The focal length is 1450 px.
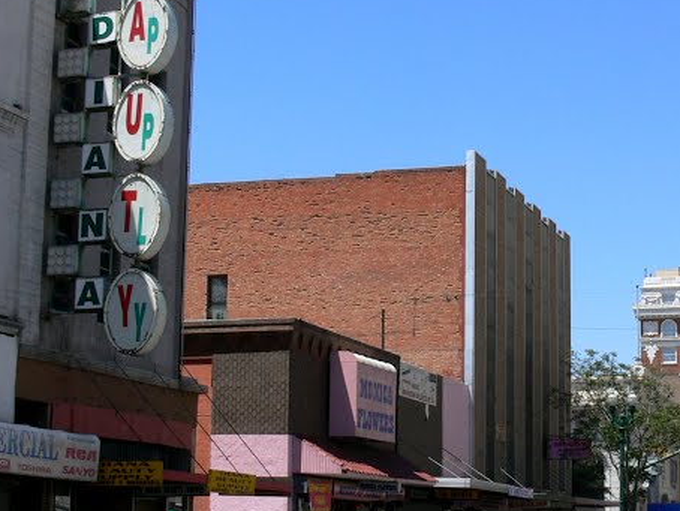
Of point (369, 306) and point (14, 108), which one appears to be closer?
point (14, 108)

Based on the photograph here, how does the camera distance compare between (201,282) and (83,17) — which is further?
(201,282)

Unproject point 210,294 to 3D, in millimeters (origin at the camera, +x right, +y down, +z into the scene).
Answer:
(-5106, 1552, 58219)

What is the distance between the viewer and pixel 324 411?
4339 centimetres

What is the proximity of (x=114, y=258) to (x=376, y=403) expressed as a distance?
16.5 meters

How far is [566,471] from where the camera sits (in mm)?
67977

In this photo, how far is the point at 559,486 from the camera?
66954mm

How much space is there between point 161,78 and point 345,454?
14714 millimetres

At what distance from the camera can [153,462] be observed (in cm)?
2867

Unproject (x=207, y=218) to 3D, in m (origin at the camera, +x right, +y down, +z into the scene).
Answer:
(-5.31, -1.51, 59.26)

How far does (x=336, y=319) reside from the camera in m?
56.6

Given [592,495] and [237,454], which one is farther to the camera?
[592,495]

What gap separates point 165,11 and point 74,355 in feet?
24.0

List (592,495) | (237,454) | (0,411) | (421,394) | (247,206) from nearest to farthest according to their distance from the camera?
(0,411)
(237,454)
(421,394)
(247,206)
(592,495)

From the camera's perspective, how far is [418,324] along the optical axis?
2191 inches

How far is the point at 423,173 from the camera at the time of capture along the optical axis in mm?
56590

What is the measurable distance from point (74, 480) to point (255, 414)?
13.7 meters

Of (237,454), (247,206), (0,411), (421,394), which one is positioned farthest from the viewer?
(247,206)

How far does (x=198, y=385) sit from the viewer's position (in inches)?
1394

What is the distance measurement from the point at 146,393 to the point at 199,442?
28.9 feet

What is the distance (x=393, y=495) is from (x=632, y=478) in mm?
29283

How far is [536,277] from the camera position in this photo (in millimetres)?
64515

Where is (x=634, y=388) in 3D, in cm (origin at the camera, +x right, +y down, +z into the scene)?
(1423, 646, 6912)
